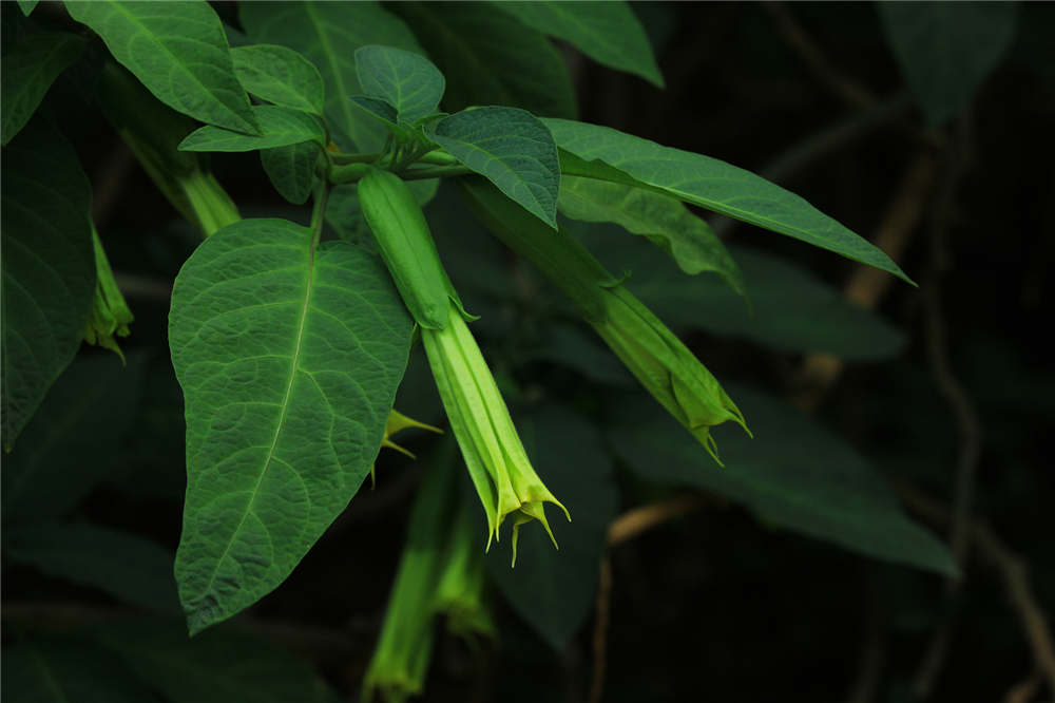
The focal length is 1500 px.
Q: From the green flower bud @ <613, 315>, how far is the point at <505, 173>?
A) 0.089 metres
B) 0.408 metres
C) 0.191 metres
D) 0.871 metres
A: A)
Q: whether the point at <198, 504> is farther from the viewer than the green flower bud @ <613, 315>
A) No
B) Yes
A: A)
Q: What's the z-distance of the point at <505, 173> from the camera?
A) 0.277 metres
B) 1.033 metres
C) 0.535 metres
A: C)
Q: i need the depth for the green leaf @ <276, 400>
A) 0.254 metres
B) 0.522 metres
A: B)
Q: Quick one: depth of the elongated flower tube @ <456, 359>?
A) 0.396 metres
B) 0.780 metres
C) 1.094 metres
D) 0.556 metres
A: D)
Q: How far does the camera sit from the point at <282, 267>?
A) 0.115 metres
B) 0.194 metres
C) 0.552 metres
D) 0.327 metres
A: C)
Q: Tell me the distance from the camera to the point at <637, 346>.
A) 0.595 metres
B) 1.262 metres
A: A)
